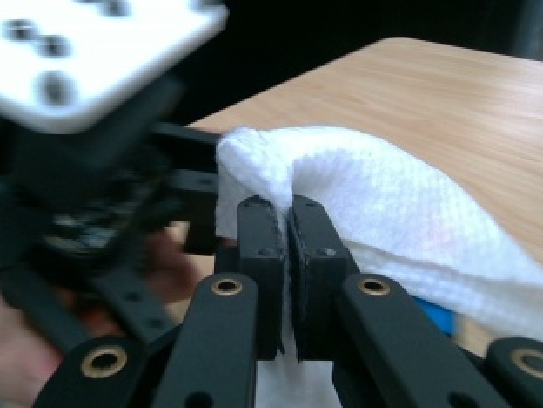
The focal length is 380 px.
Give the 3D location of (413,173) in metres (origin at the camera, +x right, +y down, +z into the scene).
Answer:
(0.054, -0.012, 0.150)

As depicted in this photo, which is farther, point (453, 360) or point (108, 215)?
point (108, 215)

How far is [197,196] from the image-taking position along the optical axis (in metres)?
0.12

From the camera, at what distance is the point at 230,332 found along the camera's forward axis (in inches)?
2.70

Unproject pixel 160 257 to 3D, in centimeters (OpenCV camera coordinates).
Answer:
(-4.9, 2.3, 16.3)

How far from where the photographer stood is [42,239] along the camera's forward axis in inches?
3.18

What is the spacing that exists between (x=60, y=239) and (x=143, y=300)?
0.02 metres

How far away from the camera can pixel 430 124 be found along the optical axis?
381 mm

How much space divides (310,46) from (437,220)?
1.17m

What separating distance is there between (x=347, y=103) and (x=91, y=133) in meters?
0.41

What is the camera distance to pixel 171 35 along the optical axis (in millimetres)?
66

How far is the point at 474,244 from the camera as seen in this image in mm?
148

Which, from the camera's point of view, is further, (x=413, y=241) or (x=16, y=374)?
(x=413, y=241)

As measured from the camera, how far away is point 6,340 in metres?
0.08

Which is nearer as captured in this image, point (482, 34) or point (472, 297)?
point (472, 297)

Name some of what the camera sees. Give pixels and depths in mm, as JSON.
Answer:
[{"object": "white wipe", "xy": [385, 211], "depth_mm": 145}]

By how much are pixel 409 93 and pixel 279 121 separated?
15.1 centimetres

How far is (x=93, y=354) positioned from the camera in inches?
2.54
